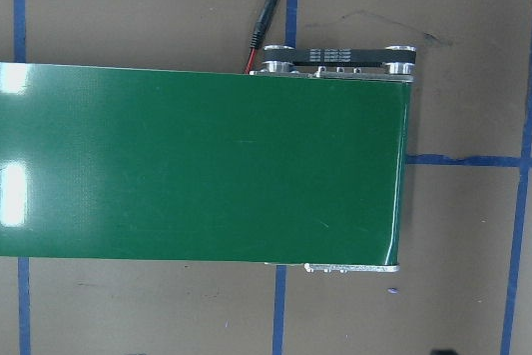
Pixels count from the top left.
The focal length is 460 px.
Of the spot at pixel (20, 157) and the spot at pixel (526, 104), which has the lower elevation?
spot at pixel (526, 104)
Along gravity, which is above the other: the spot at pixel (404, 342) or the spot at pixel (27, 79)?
spot at pixel (27, 79)
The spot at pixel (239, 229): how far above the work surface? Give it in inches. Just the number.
2.7
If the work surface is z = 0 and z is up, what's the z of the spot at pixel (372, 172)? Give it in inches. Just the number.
2.6
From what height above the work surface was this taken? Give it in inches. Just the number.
17.1
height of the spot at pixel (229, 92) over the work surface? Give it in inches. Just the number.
2.6
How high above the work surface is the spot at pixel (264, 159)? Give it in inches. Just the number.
2.6
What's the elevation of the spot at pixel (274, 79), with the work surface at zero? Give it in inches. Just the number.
2.7
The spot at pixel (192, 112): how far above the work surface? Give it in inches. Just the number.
2.6
